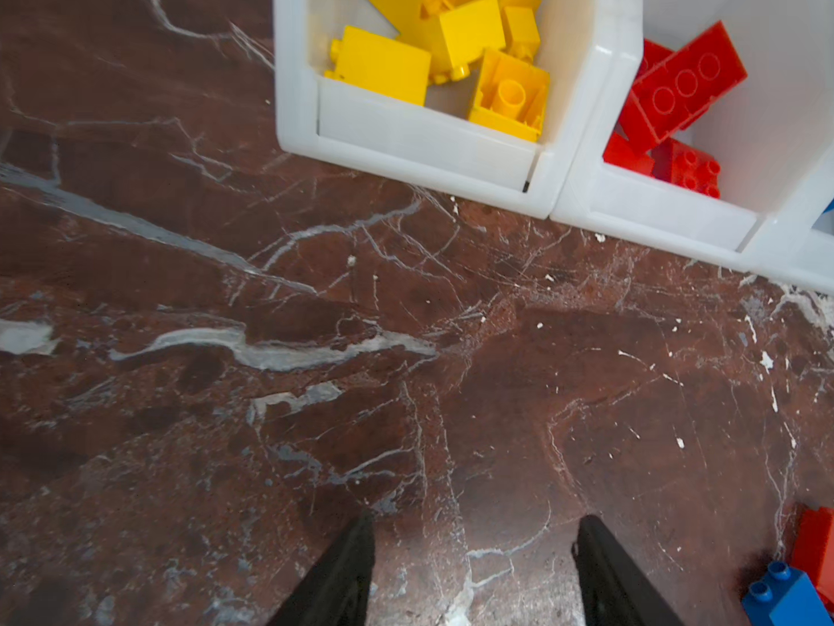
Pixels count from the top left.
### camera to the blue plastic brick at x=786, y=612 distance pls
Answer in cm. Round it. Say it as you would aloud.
nineteen centimetres

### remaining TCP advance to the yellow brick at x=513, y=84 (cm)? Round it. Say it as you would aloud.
fourteen centimetres

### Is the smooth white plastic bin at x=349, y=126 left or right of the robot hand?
left

